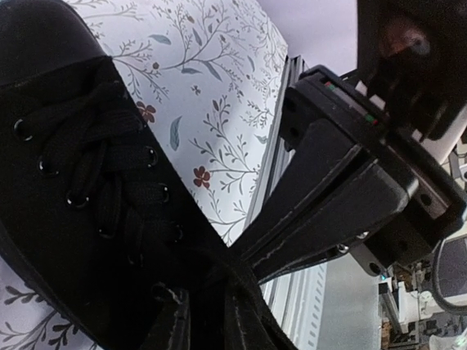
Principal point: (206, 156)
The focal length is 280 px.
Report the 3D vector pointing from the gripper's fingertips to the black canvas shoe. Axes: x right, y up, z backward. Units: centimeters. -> (-4.8, 3.9, 0.1)
